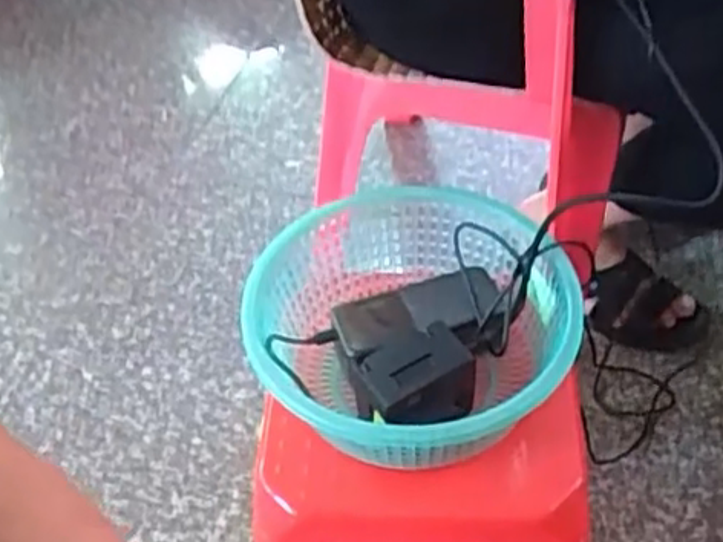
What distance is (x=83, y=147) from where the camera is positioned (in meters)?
1.476

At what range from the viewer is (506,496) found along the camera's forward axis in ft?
2.171

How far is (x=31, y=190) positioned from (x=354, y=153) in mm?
599

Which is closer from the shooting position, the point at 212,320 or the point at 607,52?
the point at 607,52

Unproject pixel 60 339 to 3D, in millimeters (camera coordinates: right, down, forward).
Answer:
(-370, 85, 1167)

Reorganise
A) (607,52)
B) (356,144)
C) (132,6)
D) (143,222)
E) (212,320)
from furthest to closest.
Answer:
(132,6) → (143,222) → (212,320) → (356,144) → (607,52)

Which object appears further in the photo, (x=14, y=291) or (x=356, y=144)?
(x=14, y=291)

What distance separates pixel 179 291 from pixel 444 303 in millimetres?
571

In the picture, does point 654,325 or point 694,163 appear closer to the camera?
point 694,163

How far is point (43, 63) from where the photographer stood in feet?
5.355

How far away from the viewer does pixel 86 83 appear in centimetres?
156.6

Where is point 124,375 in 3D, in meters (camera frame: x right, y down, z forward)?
(-0.279, 0.125, 1.114)

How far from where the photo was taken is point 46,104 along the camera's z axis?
154.8 cm

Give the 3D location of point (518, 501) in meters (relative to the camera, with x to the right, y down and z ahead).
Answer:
(0.113, 0.167, 0.658)

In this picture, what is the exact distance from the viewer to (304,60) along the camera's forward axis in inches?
63.65

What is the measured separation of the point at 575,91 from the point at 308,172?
0.552 meters

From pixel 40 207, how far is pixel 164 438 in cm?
47.3

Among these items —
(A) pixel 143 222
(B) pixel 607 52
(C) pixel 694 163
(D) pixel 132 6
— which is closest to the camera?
(B) pixel 607 52

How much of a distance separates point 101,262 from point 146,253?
0.060 metres

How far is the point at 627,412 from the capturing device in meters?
1.028

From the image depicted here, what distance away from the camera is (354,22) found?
98.9 cm

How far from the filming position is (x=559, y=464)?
2.244ft

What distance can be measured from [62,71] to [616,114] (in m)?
1.053
